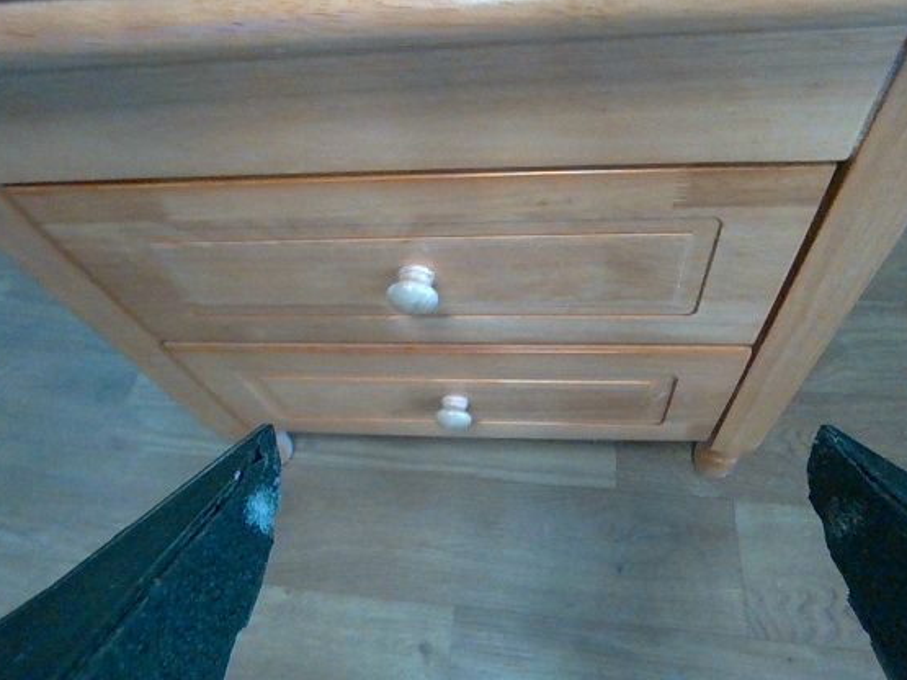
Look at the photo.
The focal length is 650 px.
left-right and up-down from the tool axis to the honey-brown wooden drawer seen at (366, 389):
left: 3.4 in and down: 8.5 in
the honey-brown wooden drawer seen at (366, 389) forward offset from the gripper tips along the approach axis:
11.3 in
